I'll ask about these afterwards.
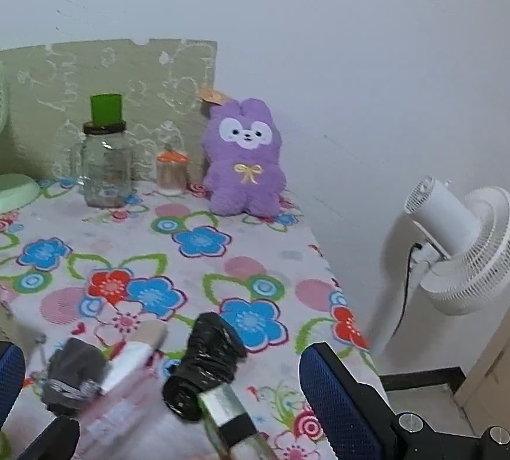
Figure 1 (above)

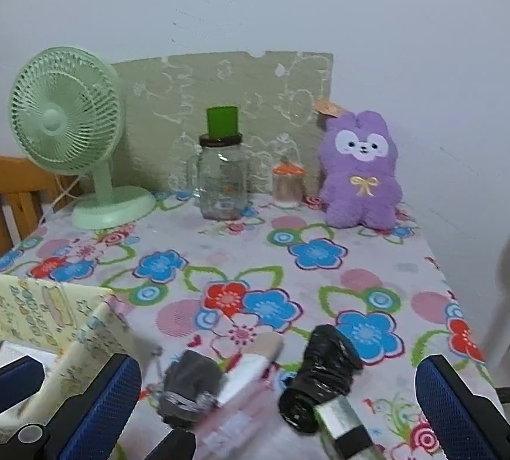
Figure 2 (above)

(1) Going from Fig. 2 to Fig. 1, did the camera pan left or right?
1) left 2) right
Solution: 2) right
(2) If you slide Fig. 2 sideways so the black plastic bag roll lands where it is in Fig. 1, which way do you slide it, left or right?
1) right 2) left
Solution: 2) left
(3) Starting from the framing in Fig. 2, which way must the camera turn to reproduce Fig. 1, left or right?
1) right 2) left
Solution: 1) right
